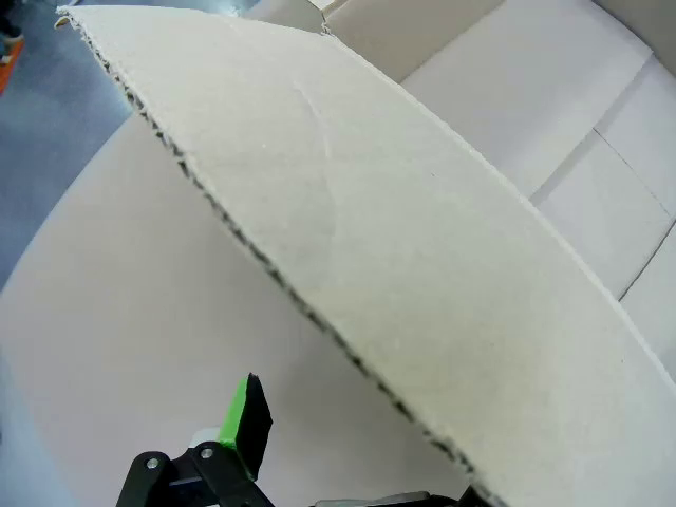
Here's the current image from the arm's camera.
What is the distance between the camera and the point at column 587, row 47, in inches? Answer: 9.1
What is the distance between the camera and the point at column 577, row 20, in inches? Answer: 9.2
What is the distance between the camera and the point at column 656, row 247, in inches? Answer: 8.1
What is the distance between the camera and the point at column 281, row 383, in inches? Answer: 9.9
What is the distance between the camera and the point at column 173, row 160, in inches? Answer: 11.4
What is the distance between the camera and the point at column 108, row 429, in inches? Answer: 10.9
